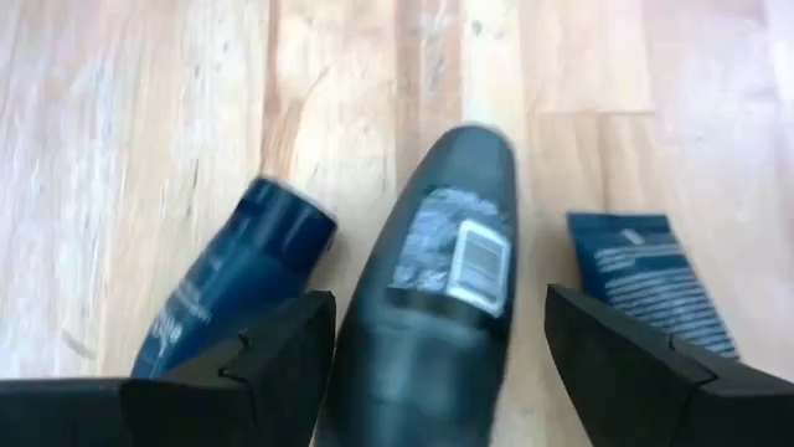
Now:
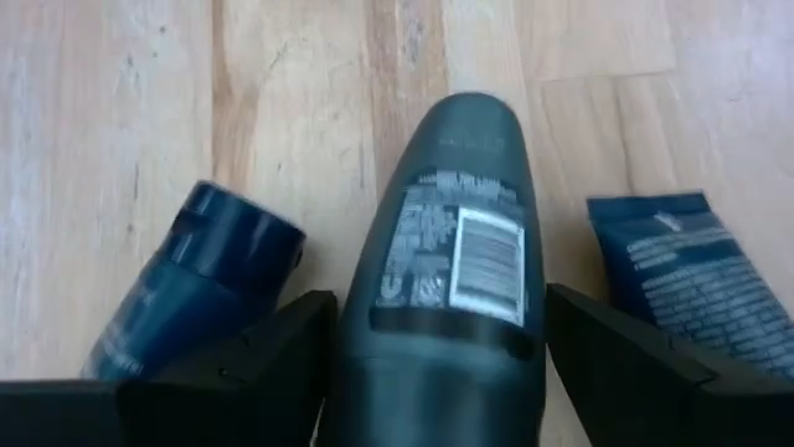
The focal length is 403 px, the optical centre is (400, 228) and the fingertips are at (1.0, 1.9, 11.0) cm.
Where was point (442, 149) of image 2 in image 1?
[449, 170]
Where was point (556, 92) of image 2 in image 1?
[551, 121]
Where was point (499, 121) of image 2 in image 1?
[496, 152]
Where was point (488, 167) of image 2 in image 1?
[485, 189]
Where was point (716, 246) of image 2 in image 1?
[669, 258]
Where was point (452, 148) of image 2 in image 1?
[457, 170]
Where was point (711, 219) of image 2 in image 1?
[669, 237]
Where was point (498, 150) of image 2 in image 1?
[493, 177]
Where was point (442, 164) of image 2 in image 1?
[449, 182]
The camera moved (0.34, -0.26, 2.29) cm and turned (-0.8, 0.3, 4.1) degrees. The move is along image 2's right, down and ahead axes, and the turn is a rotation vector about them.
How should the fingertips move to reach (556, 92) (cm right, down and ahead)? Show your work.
Same point in image 1: (551, 121)
Lens distortion: small
With the camera's turn undone = (551, 121) rotated by (0.8, -0.3, -4.1) degrees = (541, 105)
Shift in x = 541 - 556 = -15 px
Pixels from centre = 541 - 400 = 141 px
Depth = (focal length * move right - pixels from centre * move ahead) / shift = (403 * 0.34 - 141 * 2.29) / (-15) = (137.02 - 322.89) / (-15) = -185.87 / (-15) = 12.4 cm
Right of the camera = (x - centre x) * depth / focal length = (556 - 400) * 12.4 / 403 = 4.8 cm
Down from the camera = (y - centre y) * depth / focal length = (92 - 228) * 12.4 / 403 = -4.2 cm
Offset = (right, down, depth) - fingertips = (4.8, -4.2, 12.4) - (1.0, 1.9, 11.0) = (3.8, -6.1, 1.4) cm
Between the fingers? no
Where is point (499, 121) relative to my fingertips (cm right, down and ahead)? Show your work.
Same point in image 1: (496, 152)
Lens distortion: small, but the point shifts too little to triangulate reliably
Depth ≈ 10.1 cm
Right of the camera = (x - centre x) * depth / focal length = (499 - 400) * 10.1 / 403 = 2.5 cm
Down from the camera = (y - centre y) * depth / focal length = (121 - 228) * 10.1 / 403 = -2.7 cm
Offset = (right, down, depth) - fingertips = (2.5, -2.7, 10.1) - (1.0, 1.9, 11.0) = (1.5, -4.6, -0.9) cm
Between the fingers? no
